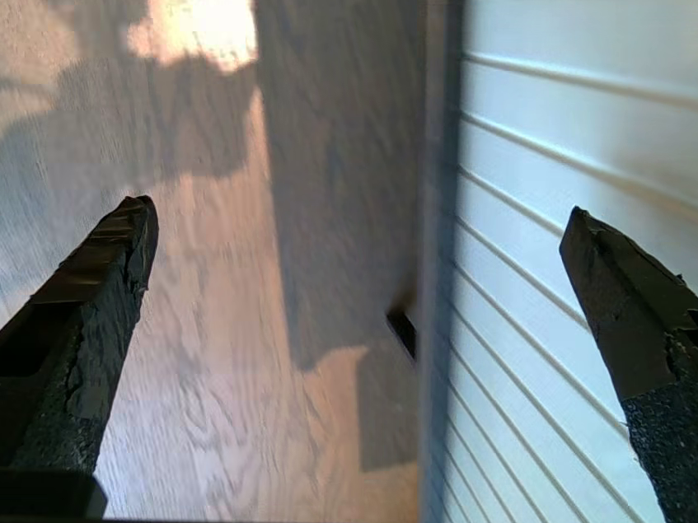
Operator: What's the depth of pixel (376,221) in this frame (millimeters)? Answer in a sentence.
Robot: Pixel (376,221) has a depth from the camera of 515mm.
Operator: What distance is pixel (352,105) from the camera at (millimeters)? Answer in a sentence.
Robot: The depth of pixel (352,105) is 460mm.
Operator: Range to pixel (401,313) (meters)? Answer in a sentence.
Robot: Pixel (401,313) has a depth from the camera of 0.568m.
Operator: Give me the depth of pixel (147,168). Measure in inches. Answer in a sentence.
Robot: In this image, the depth of pixel (147,168) is roughly 17.1in.
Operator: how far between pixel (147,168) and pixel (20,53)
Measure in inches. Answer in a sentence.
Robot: The vector from pixel (147,168) to pixel (20,53) has a length of 4.9in.
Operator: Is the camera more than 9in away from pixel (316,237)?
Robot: yes
